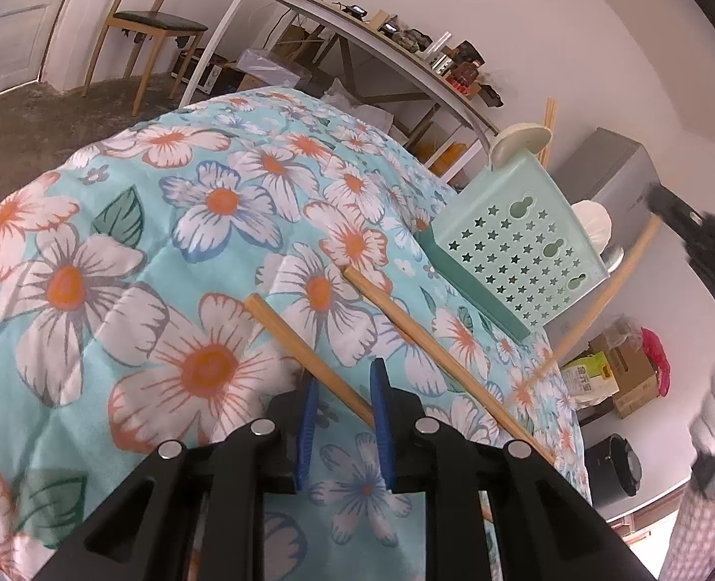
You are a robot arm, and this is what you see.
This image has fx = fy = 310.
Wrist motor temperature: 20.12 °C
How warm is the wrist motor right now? The wrist motor is at 20.12 °C.
Along the viewing direction, how far away is the basket at [516, 243]? In centimeters, please. 25.2 centimeters
which is deeper the floral cloth at [169, 257] or point [534, 391] point [534, 391]
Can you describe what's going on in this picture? A robot gripper reaches over a table with a flowery cover, where thin sticks lie near a pale green utensil holder, while another gripper at the right holds up a stick.
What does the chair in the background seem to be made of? Its frame looks like it is made of wood.
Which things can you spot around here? I can see thin sticks, a pale green utensil holder, a floral tablecloth, a chair, a cluttered workbench, a cardboard box and a black bin.
